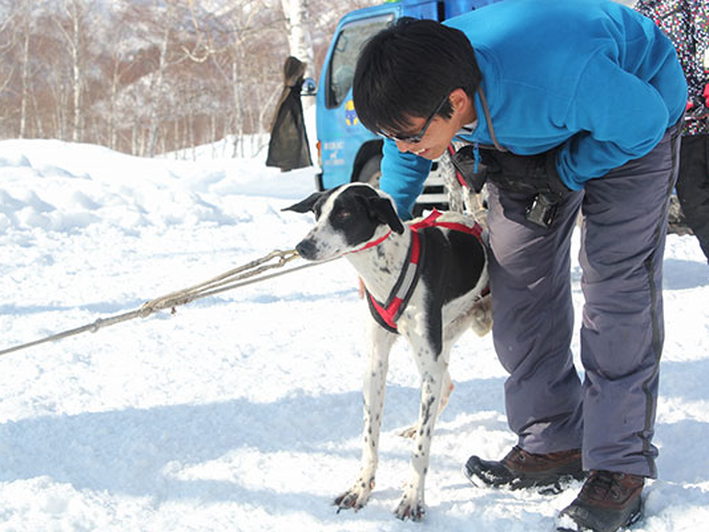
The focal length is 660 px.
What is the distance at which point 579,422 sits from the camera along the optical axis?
230 centimetres

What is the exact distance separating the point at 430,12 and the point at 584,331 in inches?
196

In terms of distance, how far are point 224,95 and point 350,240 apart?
30.0 meters

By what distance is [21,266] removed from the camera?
5.13 m

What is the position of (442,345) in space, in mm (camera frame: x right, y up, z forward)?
(300, -271, 2244)

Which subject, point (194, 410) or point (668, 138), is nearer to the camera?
point (668, 138)

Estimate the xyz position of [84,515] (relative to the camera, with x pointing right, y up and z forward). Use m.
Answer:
(-0.83, -0.77, 2.02)

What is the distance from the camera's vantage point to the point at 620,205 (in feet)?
6.38

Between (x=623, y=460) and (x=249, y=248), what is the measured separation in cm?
451

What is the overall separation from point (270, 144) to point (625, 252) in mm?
7615

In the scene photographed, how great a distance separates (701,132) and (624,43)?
257cm

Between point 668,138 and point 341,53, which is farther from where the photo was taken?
point 341,53

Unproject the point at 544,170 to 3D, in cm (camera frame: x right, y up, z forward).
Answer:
(56, 28, 194)

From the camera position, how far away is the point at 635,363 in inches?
78.6

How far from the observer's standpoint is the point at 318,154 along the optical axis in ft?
25.3

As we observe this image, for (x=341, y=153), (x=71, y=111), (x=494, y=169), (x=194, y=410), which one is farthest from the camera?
(x=71, y=111)

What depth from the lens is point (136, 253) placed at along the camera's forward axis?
5744 mm

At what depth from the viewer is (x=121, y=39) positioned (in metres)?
25.7

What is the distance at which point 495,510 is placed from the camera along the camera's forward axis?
6.85ft

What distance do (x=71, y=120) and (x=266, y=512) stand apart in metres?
34.2

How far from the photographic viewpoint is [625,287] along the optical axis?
1.98 m

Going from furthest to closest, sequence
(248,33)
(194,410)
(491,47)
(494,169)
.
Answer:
1. (248,33)
2. (194,410)
3. (494,169)
4. (491,47)

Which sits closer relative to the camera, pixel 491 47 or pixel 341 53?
pixel 491 47
